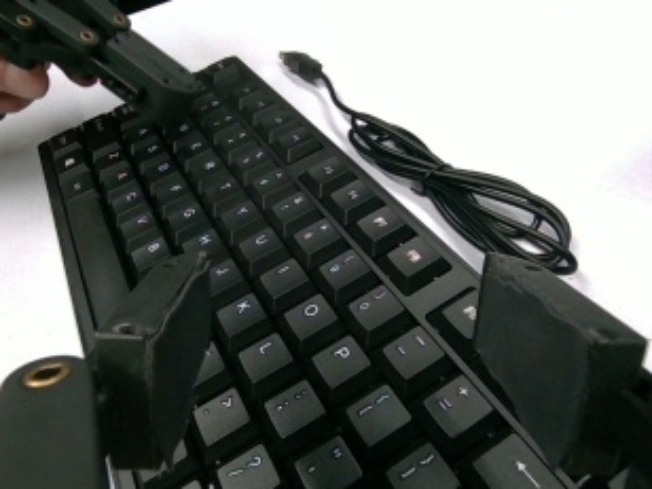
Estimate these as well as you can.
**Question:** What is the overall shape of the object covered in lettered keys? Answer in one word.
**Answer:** rectangular

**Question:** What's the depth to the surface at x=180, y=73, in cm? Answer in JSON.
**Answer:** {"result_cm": 21.2}

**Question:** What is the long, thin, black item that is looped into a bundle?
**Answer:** a coiled USB cable

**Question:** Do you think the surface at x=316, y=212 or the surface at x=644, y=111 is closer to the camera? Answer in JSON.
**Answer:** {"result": "surface at x=316, y=212"}

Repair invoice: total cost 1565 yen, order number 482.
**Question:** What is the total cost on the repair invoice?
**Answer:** 1565 yen

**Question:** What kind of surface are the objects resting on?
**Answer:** a plain white surface

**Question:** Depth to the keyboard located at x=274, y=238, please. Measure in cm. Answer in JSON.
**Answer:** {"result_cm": 17.3}

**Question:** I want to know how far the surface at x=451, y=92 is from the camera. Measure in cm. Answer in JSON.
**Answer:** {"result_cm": 26.0}

